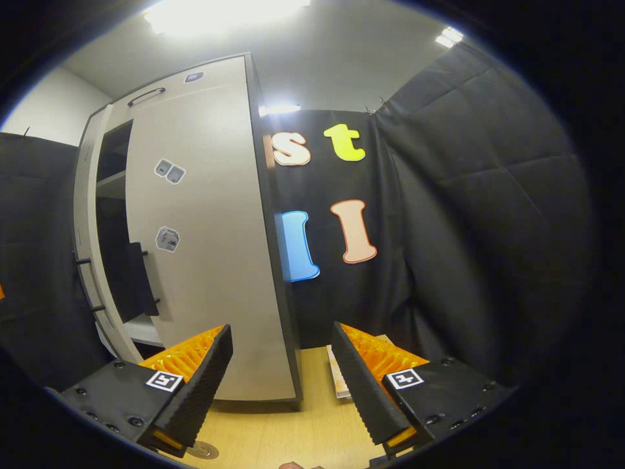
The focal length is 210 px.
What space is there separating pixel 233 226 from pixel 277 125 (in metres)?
0.874

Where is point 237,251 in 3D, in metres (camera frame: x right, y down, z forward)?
(-0.113, 0.030, 0.299)

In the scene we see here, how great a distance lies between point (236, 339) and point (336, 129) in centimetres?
112.6

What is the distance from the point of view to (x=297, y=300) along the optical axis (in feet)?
2.675

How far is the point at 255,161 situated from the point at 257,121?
87 mm

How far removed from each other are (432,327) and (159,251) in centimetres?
105.0

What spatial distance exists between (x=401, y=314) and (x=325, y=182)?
82.2 centimetres

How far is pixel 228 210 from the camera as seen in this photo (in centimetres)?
29.2

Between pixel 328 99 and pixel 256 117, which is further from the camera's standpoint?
pixel 328 99

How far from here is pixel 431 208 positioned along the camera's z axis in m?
0.765

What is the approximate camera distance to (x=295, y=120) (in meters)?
0.942

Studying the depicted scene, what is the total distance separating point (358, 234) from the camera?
917 millimetres

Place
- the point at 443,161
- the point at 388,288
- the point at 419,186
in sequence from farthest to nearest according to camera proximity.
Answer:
the point at 388,288 → the point at 419,186 → the point at 443,161

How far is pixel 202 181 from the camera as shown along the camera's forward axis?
0.279 meters

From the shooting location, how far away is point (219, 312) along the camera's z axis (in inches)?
11.67

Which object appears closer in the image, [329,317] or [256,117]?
[256,117]

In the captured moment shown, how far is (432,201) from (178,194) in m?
0.871

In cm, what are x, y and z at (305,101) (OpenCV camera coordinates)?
(-0.2, -94.5, 104.9)

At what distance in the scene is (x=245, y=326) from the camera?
30.8 cm

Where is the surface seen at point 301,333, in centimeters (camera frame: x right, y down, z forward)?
(-3.5, 48.9, 80.5)

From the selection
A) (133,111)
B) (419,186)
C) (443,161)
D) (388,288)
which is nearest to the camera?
(133,111)

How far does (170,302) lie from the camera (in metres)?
0.276

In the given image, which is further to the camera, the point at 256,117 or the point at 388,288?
the point at 388,288
